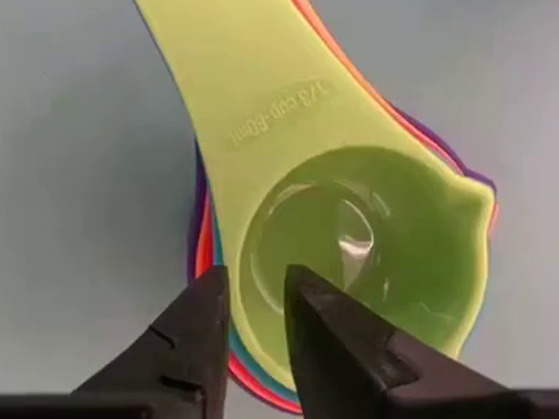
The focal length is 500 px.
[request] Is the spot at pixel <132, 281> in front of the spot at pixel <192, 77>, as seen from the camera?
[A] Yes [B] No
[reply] B
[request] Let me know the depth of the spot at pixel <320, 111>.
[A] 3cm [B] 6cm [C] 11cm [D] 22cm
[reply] C
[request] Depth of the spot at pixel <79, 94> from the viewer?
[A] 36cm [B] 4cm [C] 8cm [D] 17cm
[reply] D
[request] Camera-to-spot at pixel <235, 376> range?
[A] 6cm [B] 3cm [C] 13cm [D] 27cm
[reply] C
